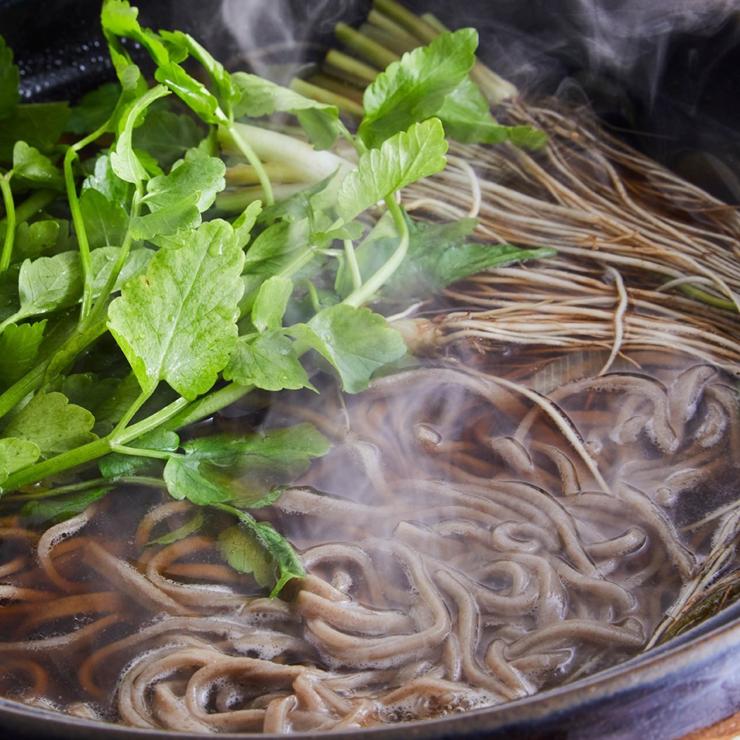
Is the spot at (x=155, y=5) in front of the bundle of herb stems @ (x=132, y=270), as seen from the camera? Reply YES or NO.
NO.
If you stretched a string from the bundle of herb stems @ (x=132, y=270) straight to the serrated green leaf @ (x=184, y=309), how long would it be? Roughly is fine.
1 inch.
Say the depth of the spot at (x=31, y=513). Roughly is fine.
12 inches.
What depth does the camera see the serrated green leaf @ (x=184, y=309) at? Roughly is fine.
11 inches.
